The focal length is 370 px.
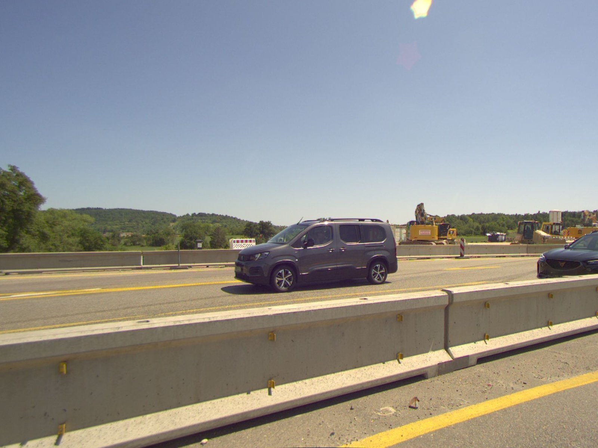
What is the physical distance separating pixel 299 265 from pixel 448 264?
8776 millimetres

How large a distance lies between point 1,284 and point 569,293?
13560mm

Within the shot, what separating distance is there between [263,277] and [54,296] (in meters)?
4.55

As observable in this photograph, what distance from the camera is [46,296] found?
8.42 meters

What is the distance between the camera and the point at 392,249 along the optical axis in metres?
10.8

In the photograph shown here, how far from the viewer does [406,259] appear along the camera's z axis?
18.4 metres

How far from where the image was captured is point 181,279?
10.9 metres

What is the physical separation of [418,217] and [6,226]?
49739 mm

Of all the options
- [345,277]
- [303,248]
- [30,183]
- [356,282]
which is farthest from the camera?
[30,183]

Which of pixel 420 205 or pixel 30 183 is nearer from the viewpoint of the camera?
pixel 420 205

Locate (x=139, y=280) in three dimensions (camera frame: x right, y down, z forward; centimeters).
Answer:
(-448, 155, 1079)

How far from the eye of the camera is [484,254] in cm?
2192

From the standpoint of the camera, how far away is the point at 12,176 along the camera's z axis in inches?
1862

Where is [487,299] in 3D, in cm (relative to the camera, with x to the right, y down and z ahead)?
(224, 87, 420)

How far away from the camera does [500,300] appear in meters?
4.31

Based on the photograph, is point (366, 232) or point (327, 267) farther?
point (366, 232)

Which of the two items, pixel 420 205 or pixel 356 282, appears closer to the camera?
pixel 356 282

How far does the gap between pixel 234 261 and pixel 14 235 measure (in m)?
41.7

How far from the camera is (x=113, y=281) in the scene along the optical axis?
10.8m

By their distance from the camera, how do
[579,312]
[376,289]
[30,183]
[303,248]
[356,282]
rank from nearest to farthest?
[579,312]
[376,289]
[303,248]
[356,282]
[30,183]

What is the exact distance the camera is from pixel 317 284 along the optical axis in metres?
9.91

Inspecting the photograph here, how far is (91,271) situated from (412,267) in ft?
41.6

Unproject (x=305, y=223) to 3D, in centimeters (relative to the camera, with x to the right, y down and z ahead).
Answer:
(19, -1, 1028)
